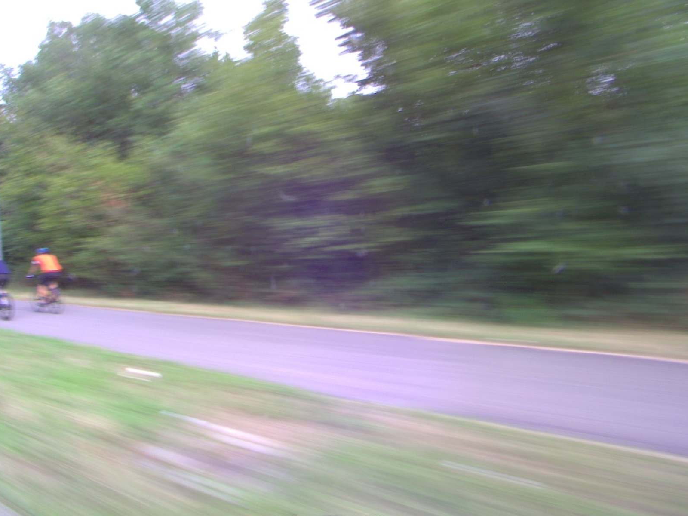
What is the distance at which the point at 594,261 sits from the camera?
6.75 meters

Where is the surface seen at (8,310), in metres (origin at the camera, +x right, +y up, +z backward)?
(-8.40, -1.25, -10.22)

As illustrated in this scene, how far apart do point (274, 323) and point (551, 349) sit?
5064mm

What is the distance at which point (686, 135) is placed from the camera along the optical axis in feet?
18.8

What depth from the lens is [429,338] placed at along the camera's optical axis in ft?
22.8

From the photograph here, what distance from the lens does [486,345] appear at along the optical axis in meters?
6.46

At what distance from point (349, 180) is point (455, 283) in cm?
315

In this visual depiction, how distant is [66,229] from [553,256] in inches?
591

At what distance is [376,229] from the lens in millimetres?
9364

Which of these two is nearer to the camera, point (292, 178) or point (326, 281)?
point (292, 178)

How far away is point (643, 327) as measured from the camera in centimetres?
681

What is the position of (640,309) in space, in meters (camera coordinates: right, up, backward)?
(4.60, -0.77, -6.74)

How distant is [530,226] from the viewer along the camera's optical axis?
7290 mm

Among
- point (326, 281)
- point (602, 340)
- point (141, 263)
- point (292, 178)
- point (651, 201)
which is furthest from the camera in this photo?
point (141, 263)

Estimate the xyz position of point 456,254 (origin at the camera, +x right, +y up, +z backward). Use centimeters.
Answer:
(325, 10, -1242)

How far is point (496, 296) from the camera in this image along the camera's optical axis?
307 inches

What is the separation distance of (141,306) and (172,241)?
2927mm

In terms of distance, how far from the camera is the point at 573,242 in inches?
274

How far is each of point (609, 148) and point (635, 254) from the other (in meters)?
1.67

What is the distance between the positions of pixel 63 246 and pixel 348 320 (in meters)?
13.5

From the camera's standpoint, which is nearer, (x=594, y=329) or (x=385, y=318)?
(x=594, y=329)

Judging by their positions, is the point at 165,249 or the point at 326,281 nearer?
the point at 326,281

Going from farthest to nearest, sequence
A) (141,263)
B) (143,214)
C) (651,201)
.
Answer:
(143,214), (141,263), (651,201)
